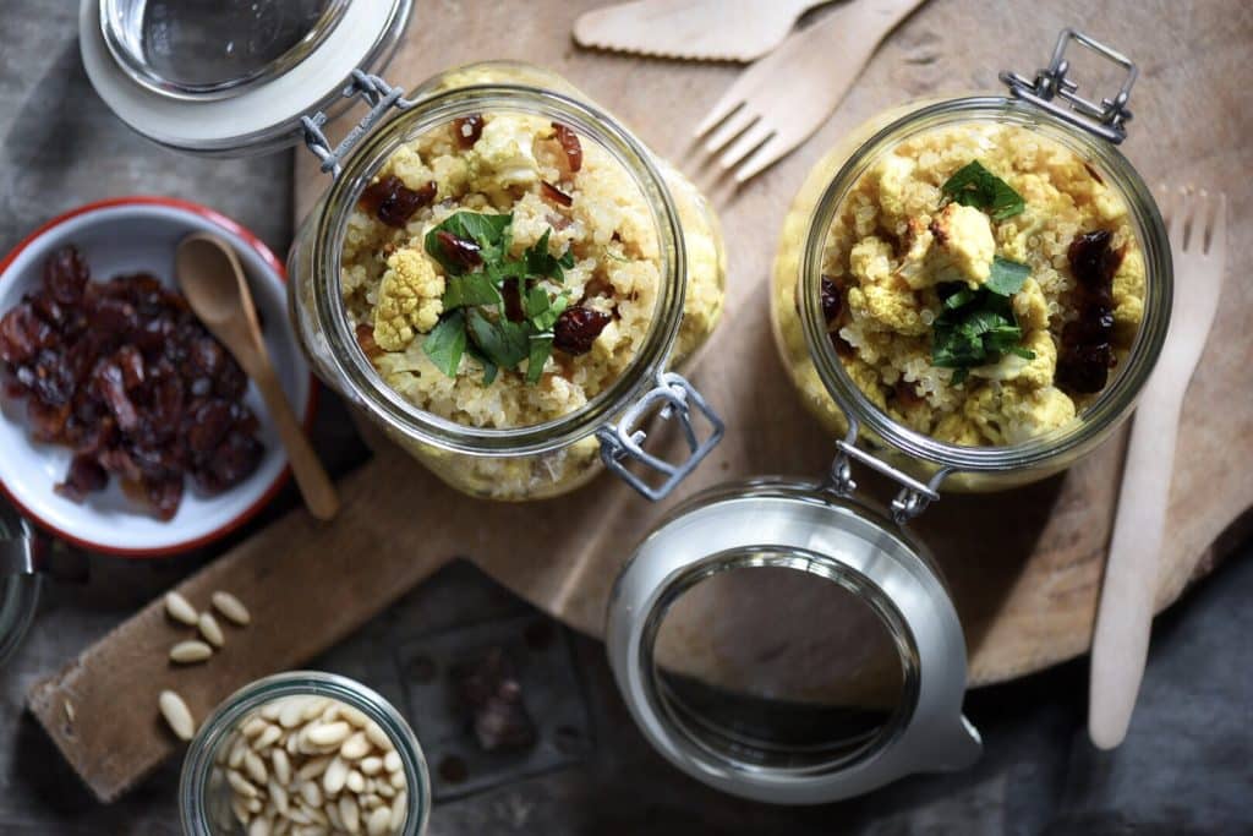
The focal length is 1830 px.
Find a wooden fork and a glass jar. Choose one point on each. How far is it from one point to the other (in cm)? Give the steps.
Wooden fork: pixel (1152, 469), depth ≈ 53.5 cm
Glass jar: pixel (829, 203), depth ≈ 47.2 cm
Offset across the image ≈ 12.4 cm
Depth offset = 53.5 - 47.2 = 6.3 cm
Distance = √(offset across the image² + depth offset²) = √(12.4² + 6.3²) = 13.9 cm
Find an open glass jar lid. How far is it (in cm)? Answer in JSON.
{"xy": [775, 640], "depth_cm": 54.3}
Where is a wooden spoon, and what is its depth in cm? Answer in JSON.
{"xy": [247, 347], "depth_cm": 55.5}
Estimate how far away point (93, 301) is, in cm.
55.5
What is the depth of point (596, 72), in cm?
54.1
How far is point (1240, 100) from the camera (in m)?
0.534
